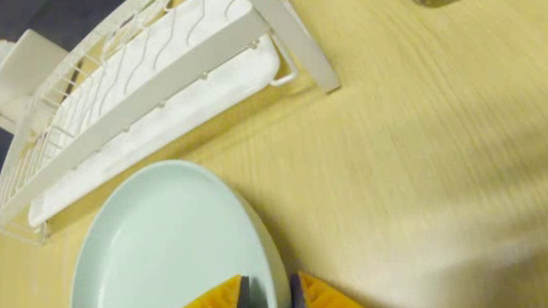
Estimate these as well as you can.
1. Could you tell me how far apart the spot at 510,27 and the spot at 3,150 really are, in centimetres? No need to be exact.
125 centimetres.
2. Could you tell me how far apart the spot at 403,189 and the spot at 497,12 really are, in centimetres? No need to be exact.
17 centimetres.
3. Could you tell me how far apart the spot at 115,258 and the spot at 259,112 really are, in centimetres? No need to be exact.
17 centimetres.
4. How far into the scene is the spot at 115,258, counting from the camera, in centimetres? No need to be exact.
22 centimetres.
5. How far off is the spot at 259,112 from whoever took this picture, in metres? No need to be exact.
0.24 metres.
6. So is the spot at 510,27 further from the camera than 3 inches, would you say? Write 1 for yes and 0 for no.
1
